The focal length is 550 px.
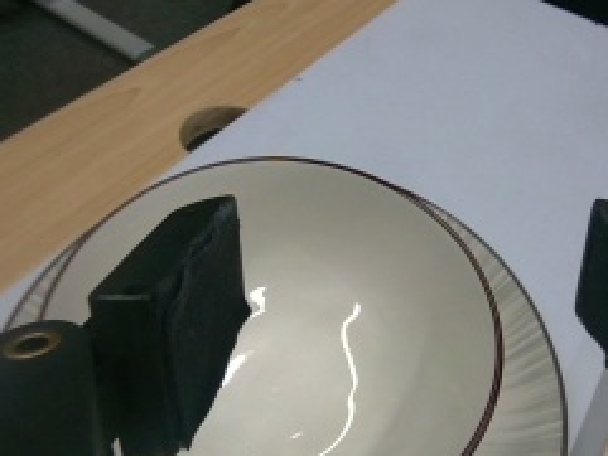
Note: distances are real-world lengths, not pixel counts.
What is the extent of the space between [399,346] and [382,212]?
55mm

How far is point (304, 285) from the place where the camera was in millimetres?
209

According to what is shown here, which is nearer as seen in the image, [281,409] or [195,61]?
[281,409]

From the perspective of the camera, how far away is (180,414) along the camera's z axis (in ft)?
0.263

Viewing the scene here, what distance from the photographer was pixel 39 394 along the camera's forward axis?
66 millimetres

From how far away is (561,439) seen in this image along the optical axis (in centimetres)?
15.9

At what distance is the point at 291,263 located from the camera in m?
0.202

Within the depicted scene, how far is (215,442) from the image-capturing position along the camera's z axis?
0.188 m

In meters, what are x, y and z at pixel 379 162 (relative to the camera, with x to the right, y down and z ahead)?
(0.041, -0.034, 0.289)

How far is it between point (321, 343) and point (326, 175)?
0.070m

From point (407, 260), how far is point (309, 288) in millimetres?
48

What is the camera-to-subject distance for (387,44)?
0.363 m

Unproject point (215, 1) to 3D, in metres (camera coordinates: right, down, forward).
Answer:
(-0.243, -0.643, 1.631)

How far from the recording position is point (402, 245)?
0.575 feet

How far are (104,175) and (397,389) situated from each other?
19.6 cm

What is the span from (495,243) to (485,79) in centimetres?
13.7

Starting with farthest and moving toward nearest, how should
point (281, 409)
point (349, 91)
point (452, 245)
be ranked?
point (349, 91) > point (281, 409) > point (452, 245)

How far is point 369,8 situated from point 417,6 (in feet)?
0.147

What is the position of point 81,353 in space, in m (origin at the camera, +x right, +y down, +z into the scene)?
(-0.028, 0.016, 0.072)

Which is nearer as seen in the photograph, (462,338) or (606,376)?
(462,338)

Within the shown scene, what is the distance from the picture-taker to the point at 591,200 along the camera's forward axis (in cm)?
27.4

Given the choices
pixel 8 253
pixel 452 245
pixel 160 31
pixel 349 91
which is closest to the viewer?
pixel 452 245

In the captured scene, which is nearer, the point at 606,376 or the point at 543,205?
the point at 606,376
